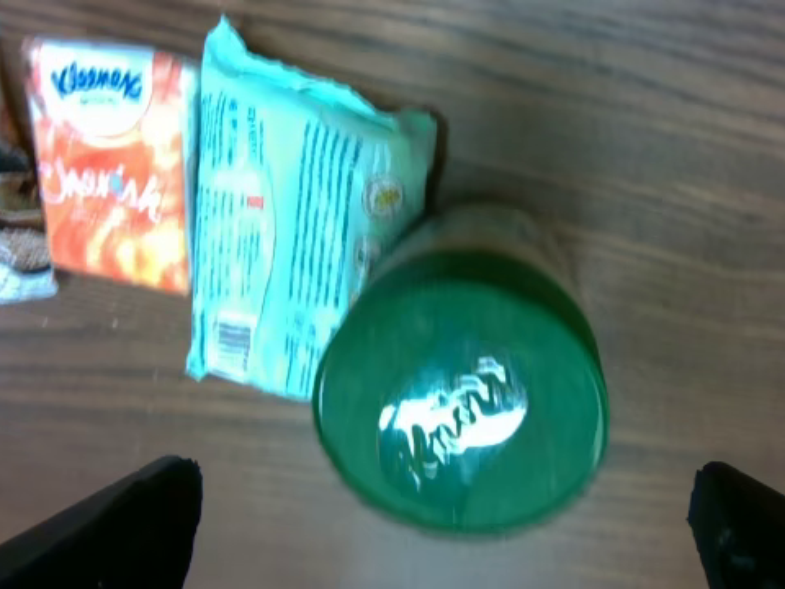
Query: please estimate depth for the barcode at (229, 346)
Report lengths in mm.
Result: 194mm
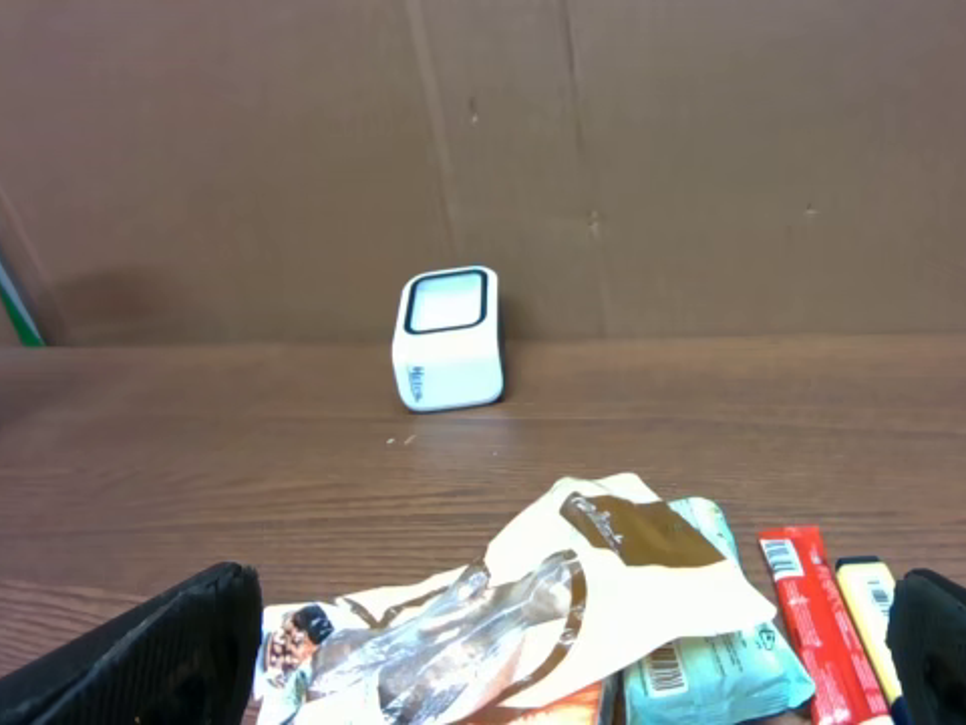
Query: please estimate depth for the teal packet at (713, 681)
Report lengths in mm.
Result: 265mm
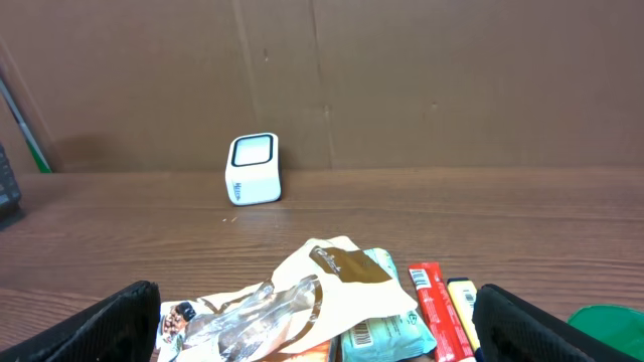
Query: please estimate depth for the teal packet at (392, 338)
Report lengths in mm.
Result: 266mm
